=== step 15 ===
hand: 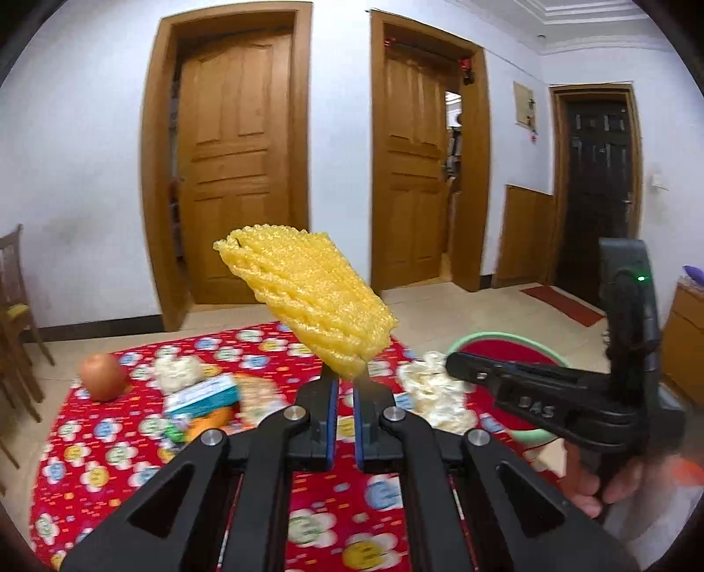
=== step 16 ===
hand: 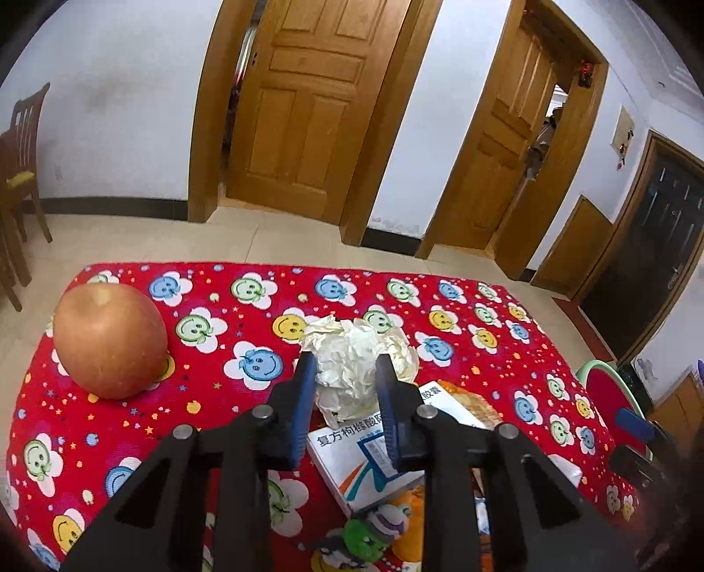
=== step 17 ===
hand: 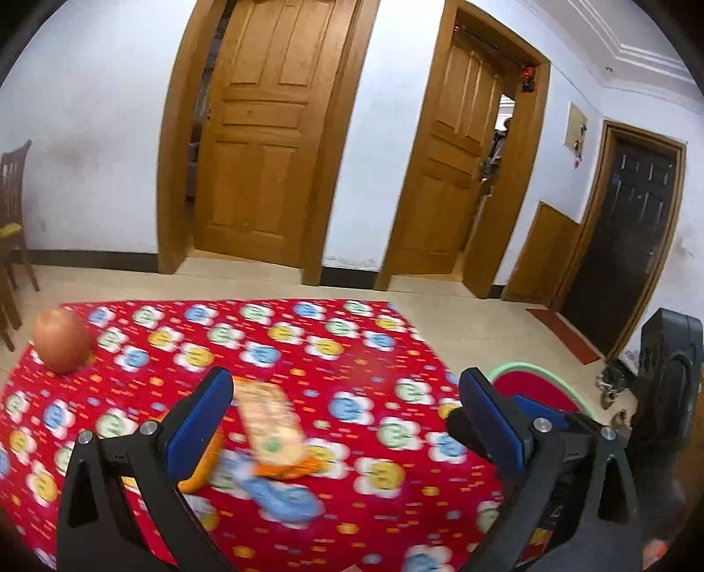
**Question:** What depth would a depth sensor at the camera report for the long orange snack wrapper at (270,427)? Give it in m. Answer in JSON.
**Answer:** {"result_m": 0.18}

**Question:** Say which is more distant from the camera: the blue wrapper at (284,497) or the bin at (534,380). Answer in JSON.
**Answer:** {"result": "bin"}

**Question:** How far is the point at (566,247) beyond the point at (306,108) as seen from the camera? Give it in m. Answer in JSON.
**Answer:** {"result_m": 0.59}

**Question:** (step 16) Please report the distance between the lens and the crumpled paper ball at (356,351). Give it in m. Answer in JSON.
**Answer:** {"result_m": 0.13}

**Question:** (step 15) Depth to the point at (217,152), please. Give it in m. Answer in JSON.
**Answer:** {"result_m": 1.42}

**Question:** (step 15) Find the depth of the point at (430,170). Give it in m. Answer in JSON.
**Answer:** {"result_m": 1.94}

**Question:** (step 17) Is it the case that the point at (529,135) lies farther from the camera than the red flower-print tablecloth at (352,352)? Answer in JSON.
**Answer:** {"result": true}

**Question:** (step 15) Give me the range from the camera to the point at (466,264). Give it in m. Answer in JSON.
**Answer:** {"result_m": 2.09}

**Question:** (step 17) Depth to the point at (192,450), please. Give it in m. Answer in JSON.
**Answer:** {"result_m": 0.06}

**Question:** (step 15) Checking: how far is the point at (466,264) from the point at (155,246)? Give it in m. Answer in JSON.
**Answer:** {"result_m": 2.24}

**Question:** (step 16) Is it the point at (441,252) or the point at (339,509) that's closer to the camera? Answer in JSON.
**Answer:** {"result": "point at (339,509)"}

